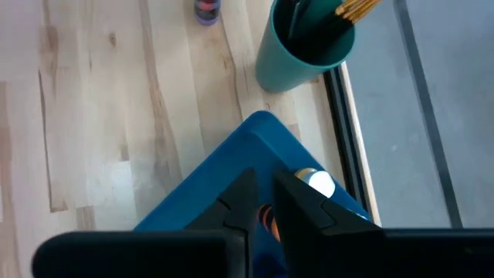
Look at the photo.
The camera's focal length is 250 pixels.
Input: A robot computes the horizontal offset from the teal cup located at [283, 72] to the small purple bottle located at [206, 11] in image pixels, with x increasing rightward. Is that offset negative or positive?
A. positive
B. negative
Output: B
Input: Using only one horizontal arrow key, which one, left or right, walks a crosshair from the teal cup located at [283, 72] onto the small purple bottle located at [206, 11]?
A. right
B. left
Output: B
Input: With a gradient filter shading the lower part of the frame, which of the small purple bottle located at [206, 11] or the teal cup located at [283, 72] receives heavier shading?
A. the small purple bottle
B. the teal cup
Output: B
